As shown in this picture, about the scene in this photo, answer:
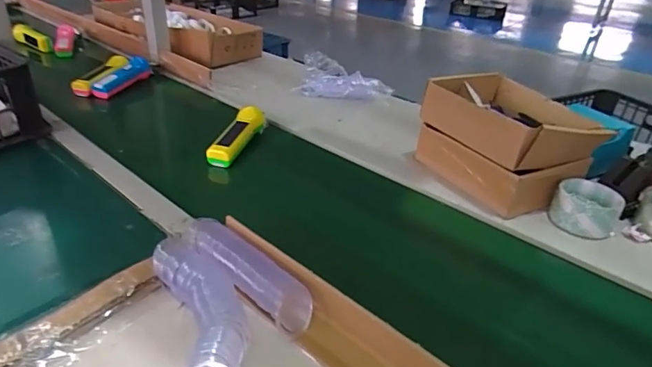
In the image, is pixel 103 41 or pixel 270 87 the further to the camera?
pixel 103 41

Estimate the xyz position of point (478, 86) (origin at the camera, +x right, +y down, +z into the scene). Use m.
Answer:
(0.285, -0.183, 0.870)

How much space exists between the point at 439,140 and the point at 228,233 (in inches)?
15.93

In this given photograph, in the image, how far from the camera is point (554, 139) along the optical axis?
25.72 inches

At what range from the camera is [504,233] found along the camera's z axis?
677 mm

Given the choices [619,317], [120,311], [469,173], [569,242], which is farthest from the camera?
[469,173]

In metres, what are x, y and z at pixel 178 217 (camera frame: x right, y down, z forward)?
(-0.210, 0.048, 0.635)

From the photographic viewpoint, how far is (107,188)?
69.4 cm

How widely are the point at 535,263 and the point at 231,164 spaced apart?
48.2 centimetres

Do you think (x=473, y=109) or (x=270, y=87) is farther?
(x=270, y=87)

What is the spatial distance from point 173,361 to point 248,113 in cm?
51.6

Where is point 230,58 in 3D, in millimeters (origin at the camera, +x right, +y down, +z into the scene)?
(-270, -350, 1254)

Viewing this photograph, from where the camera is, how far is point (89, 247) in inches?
22.89

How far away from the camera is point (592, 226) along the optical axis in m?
0.659

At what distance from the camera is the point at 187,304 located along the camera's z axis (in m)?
0.492

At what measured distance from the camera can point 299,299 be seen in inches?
19.16

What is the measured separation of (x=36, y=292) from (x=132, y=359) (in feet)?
0.541

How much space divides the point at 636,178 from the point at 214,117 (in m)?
0.825

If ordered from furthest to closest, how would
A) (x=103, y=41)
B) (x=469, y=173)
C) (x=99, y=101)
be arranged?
(x=103, y=41) → (x=99, y=101) → (x=469, y=173)

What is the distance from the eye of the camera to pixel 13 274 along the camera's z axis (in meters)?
0.531

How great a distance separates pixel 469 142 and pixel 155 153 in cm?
68.1

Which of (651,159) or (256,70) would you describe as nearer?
(651,159)

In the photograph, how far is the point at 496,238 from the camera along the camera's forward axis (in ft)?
2.189
